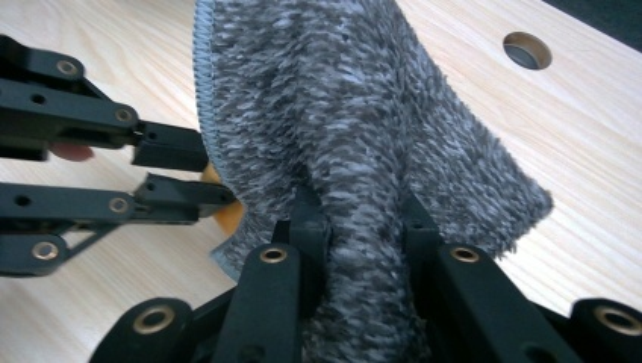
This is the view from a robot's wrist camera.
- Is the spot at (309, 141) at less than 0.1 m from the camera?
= yes
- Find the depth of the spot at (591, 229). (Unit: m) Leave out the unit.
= 0.251
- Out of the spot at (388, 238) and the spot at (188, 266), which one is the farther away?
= spot at (188, 266)
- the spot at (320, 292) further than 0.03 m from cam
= yes
